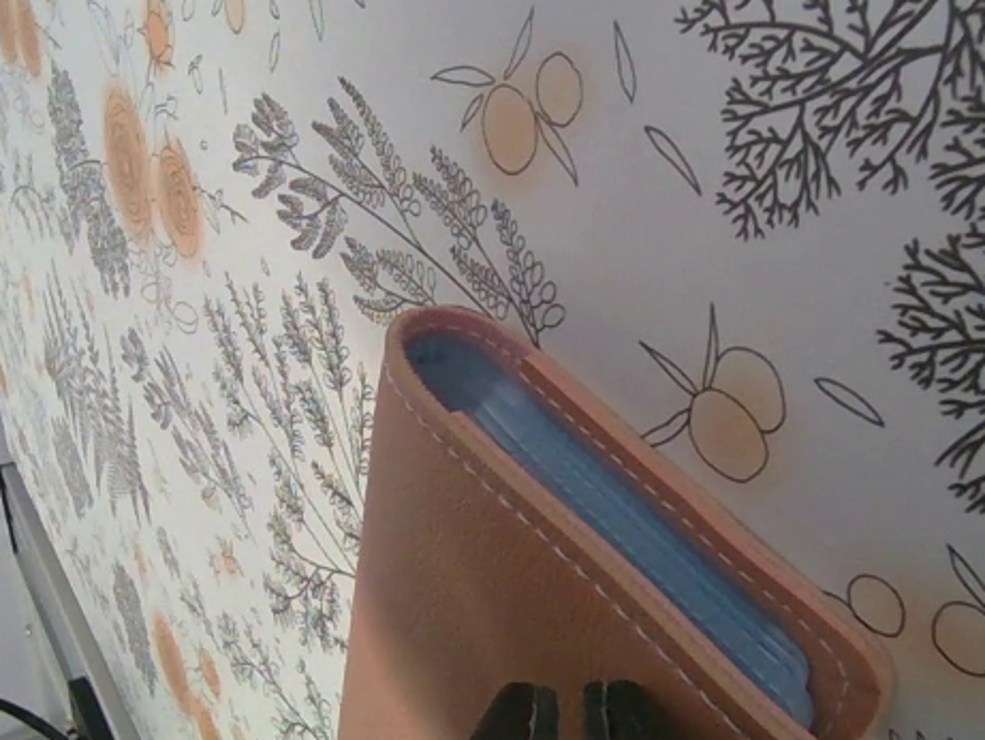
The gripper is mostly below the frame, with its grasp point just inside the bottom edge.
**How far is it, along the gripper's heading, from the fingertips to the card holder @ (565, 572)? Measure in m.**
0.007 m

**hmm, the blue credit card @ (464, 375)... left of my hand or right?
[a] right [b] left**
[b] left

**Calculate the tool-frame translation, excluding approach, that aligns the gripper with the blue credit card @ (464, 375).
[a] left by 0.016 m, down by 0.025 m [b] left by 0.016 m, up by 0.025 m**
[b] left by 0.016 m, up by 0.025 m

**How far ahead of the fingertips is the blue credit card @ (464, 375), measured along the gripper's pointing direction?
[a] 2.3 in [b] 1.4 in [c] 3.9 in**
[b] 1.4 in

